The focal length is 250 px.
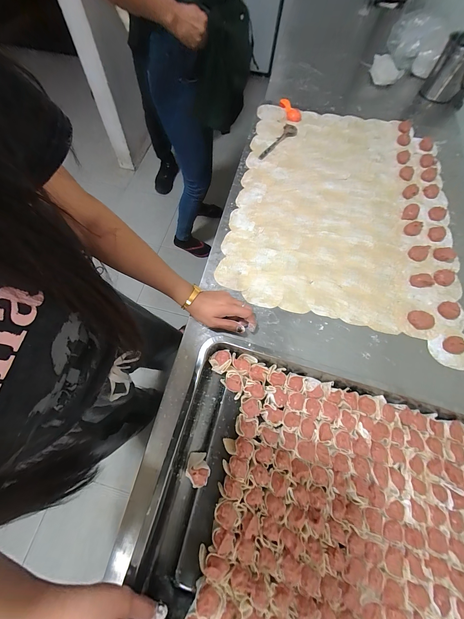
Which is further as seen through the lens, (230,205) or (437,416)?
(230,205)

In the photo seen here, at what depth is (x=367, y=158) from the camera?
688 millimetres

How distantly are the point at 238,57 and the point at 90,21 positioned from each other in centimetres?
97.9

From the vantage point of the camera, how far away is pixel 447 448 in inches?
16.23

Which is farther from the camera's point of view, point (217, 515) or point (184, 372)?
point (184, 372)

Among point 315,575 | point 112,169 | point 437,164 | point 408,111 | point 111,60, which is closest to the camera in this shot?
point 315,575

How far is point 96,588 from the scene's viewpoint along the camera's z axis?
28.8cm

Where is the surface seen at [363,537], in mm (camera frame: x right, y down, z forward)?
(174, 302, 366)

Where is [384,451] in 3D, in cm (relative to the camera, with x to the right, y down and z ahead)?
(22.5, 21.0, 40.4)

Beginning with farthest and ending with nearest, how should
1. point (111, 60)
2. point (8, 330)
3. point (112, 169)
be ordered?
1. point (112, 169)
2. point (111, 60)
3. point (8, 330)

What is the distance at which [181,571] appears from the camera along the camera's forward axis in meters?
0.353

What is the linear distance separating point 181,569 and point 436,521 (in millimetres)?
354

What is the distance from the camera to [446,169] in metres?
0.692

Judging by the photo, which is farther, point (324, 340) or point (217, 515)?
point (324, 340)

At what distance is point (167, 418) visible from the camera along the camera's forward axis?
1.390ft

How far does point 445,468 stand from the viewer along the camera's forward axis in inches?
15.84

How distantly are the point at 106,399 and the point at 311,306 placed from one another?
40.8 cm

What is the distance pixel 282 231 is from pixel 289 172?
19.2 centimetres

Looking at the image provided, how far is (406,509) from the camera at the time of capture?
382 mm

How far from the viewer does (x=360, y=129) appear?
28.89 inches

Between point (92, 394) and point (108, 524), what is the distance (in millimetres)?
947

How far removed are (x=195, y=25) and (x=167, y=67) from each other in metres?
0.168

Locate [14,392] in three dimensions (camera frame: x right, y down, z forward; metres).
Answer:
(-0.144, 0.054, 0.157)
